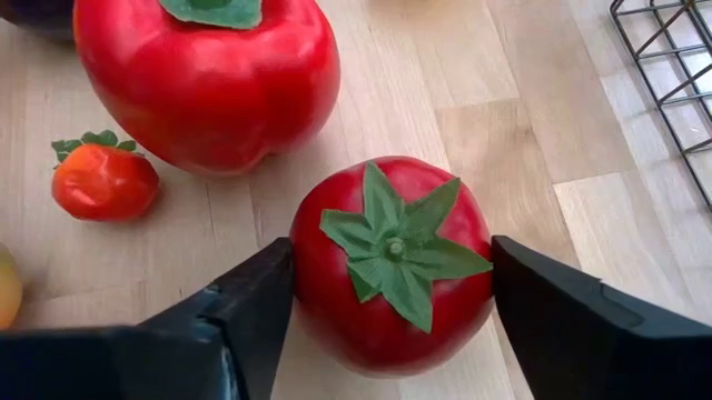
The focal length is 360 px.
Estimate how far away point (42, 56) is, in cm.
16.9
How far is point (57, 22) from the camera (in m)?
0.153
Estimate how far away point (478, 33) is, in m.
0.193
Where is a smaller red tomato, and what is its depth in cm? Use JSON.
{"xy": [102, 179], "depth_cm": 13.0}
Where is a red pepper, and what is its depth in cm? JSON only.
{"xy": [205, 78], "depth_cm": 9.8}
